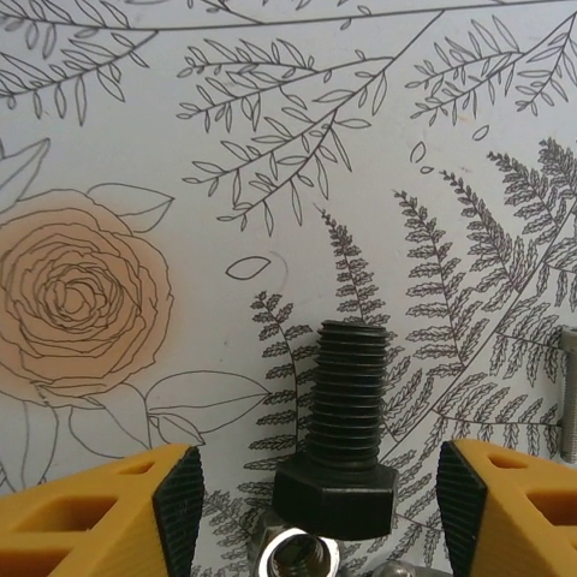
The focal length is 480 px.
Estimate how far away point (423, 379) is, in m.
0.113
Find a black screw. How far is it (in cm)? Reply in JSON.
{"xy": [333, 489], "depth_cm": 8.6}
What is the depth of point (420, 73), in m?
0.106
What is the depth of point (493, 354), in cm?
11.7
